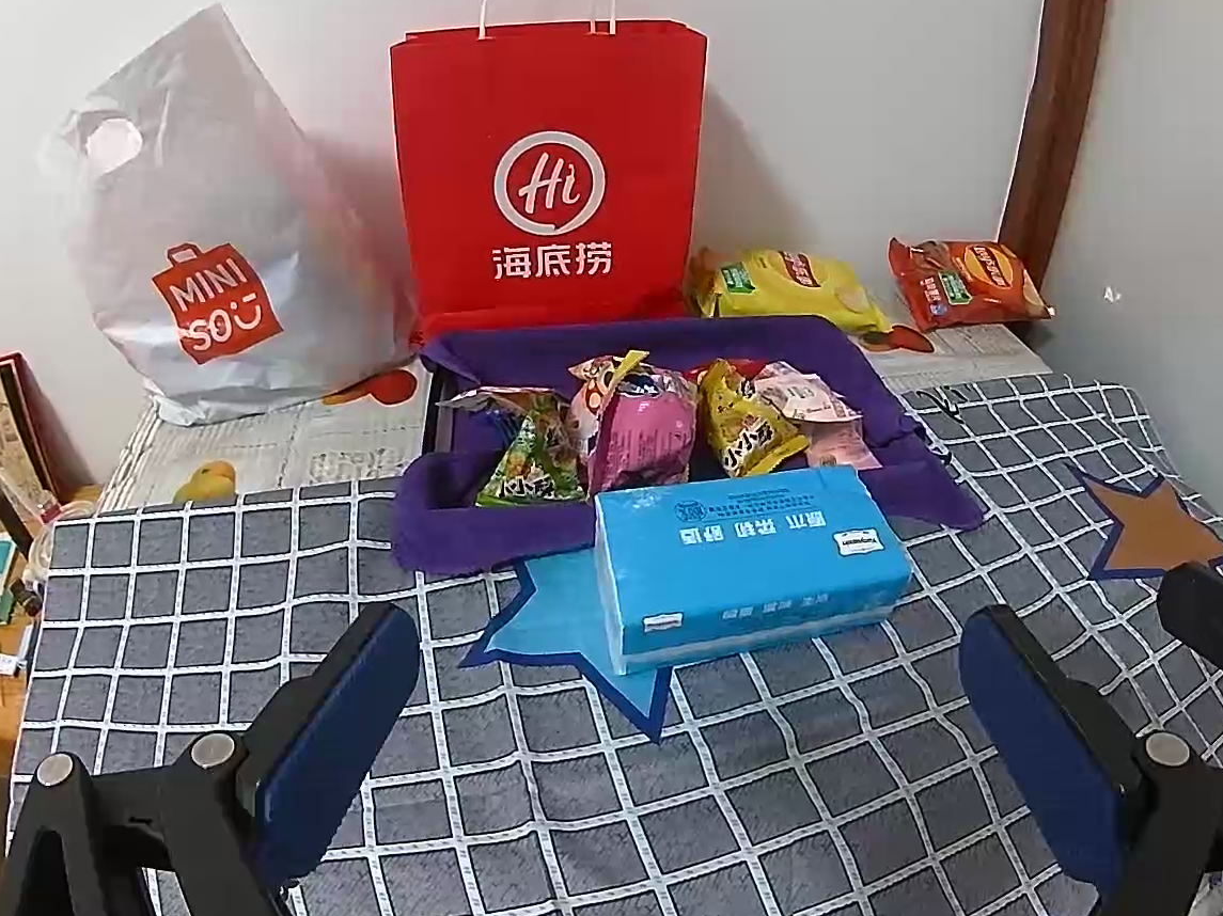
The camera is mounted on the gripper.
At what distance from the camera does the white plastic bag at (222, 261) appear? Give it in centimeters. 37.3cm
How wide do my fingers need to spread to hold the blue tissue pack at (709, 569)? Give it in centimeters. 9.1cm
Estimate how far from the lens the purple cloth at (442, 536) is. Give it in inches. 13.9in
